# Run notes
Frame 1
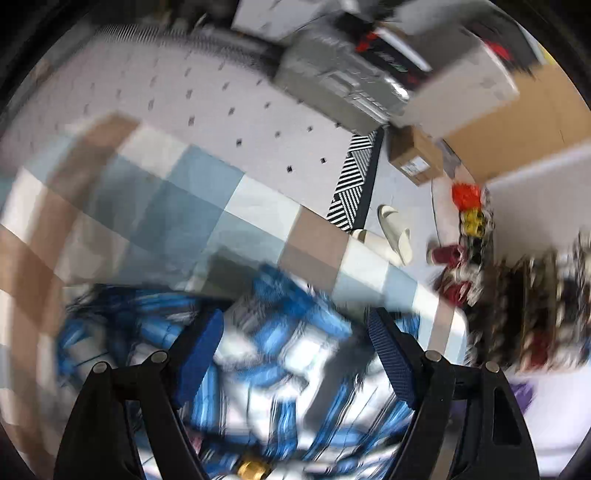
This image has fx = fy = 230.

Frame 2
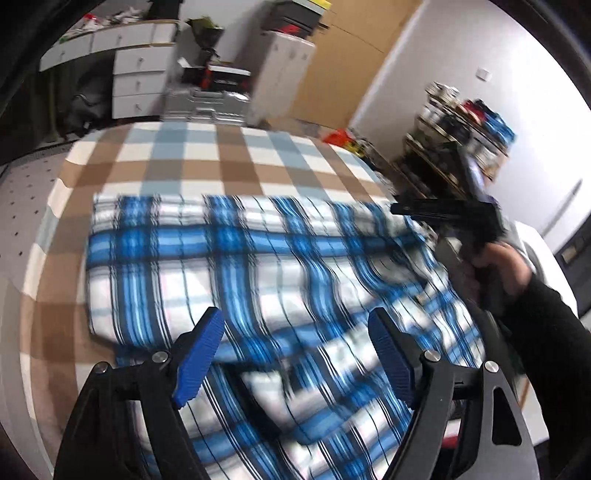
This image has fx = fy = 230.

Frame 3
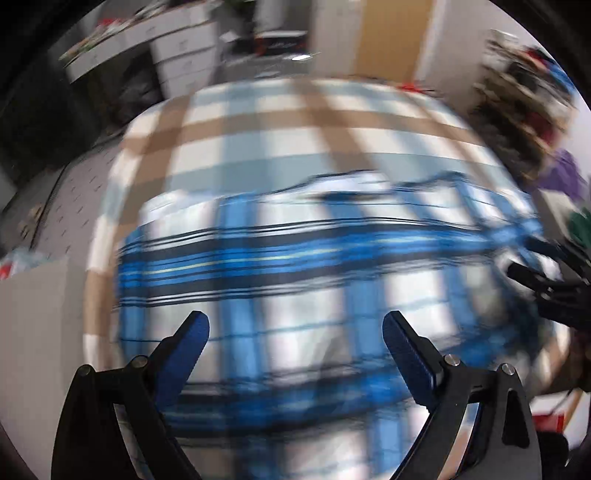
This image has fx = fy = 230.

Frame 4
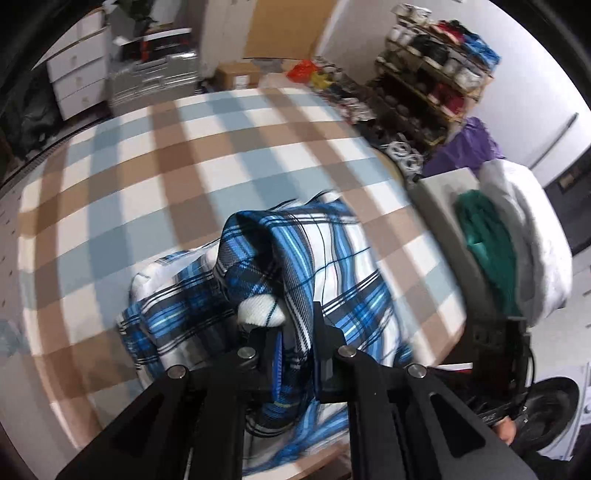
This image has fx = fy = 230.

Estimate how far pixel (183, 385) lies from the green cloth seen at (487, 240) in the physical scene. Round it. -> approx. 18 in
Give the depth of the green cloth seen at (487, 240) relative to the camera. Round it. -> approx. 12 in
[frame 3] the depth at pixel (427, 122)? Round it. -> approx. 12 in
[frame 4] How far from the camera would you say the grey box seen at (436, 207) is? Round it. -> approx. 14 in
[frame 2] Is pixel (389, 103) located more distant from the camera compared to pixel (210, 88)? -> yes
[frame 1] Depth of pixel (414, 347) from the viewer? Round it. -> approx. 3 in
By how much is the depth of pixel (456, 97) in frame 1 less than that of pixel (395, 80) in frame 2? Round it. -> 36 in
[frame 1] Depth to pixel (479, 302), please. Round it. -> approx. 37 in
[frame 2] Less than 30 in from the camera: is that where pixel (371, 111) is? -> no
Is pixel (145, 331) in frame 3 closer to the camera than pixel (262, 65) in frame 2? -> yes
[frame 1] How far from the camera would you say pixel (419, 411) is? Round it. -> approx. 2 in
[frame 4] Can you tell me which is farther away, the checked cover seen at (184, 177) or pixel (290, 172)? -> pixel (290, 172)
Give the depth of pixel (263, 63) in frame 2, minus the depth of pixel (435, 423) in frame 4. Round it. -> 36 in
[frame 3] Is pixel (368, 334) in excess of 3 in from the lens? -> yes
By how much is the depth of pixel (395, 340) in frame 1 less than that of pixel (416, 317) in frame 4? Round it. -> 8 in
